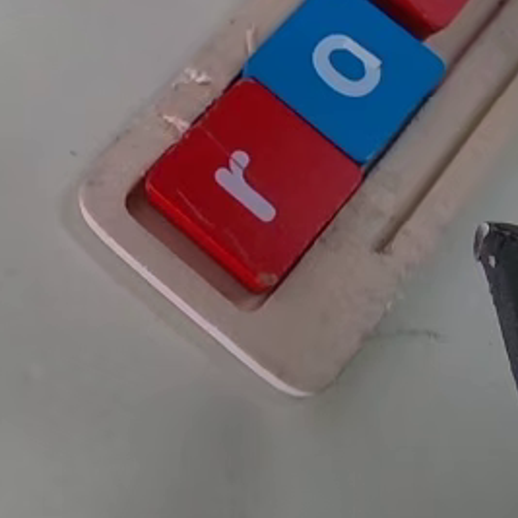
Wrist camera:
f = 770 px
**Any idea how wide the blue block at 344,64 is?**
Just about 3.1 centimetres.

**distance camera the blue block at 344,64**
I'd say 15.4 centimetres.

